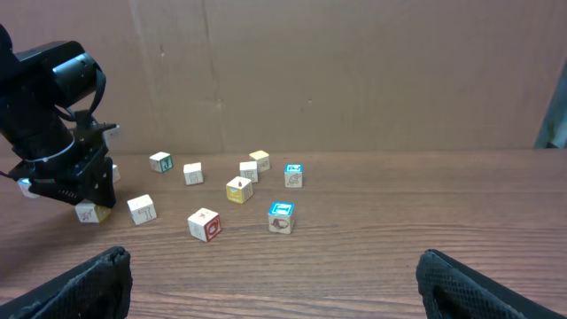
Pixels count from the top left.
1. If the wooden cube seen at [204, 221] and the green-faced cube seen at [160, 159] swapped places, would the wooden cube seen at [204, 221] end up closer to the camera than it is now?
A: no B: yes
A: no
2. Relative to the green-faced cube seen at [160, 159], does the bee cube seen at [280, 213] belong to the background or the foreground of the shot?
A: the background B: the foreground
B: the foreground
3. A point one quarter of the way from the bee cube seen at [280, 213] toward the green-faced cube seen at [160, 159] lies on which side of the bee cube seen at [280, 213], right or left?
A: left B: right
A: left
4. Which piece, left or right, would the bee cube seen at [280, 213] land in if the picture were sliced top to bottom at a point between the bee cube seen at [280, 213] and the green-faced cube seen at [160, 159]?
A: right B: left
A: right
